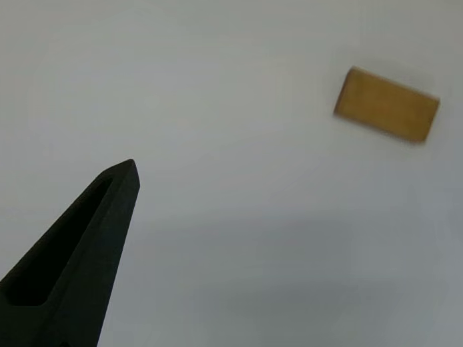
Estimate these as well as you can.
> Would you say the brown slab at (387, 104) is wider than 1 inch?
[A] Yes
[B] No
[A] Yes
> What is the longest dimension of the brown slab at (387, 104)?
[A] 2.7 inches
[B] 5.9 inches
[A] 2.7 inches
